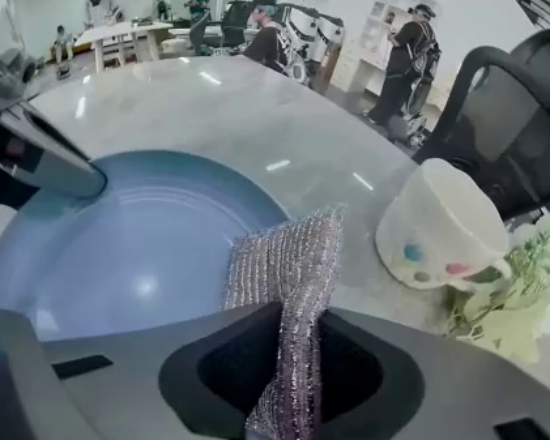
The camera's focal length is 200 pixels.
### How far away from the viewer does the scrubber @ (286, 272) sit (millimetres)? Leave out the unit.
114

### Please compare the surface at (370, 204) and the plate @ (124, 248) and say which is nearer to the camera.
plate @ (124, 248)

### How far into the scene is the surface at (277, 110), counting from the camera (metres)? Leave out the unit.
0.321

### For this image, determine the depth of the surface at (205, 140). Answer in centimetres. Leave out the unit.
23.7

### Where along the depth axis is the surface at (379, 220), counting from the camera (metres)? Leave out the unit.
0.208

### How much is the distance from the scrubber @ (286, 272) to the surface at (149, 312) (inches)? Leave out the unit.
3.9

